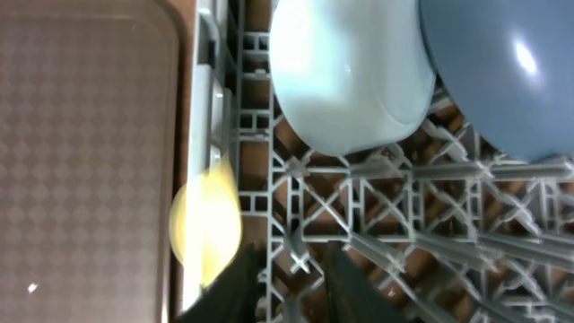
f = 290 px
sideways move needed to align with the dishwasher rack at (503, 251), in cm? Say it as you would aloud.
Seventeen centimetres right
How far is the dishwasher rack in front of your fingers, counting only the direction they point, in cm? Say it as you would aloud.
Ten centimetres
